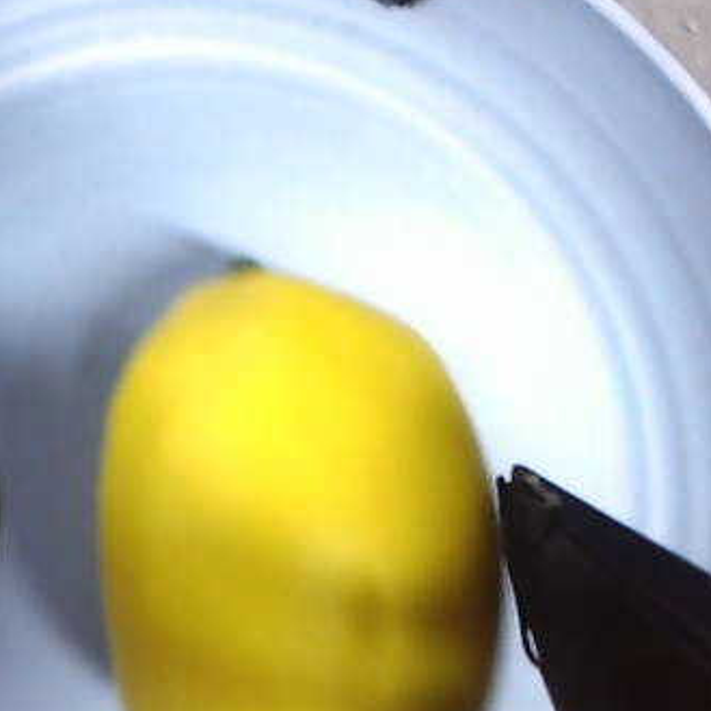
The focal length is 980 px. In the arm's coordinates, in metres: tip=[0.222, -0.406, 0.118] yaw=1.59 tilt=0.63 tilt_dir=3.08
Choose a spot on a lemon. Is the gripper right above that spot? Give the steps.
Lemon: pixel (297, 539)
Where the gripper would land: (253, 502)
Offset right in the image ≈ 0.005 m
Offset up in the image ≈ -0.005 m
Image right, in the arm's axes = (cos(yaw), sin(yaw)) = (cos(1.59), sin(1.59)) = (-0.019, 1.000)
Image up, in the arm's axes = (-sin(yaw), cos(yaw)) = (-1.000, -0.019)
Move = offset right × image right + offset up × image up = 0.005 × (-0.019, 1.000) + (-0.005) × (-1.000, -0.019) = (0.005, 0.005) m
Target = tip + move = (0.222, -0.406) + (0.005, 0.005) = (0.227, -0.401) m
Length of the move = √(0.005² + 0.005²) = 0.007 m
Lined up (within 0.02 m)? 0.007 < 0.02, so yes
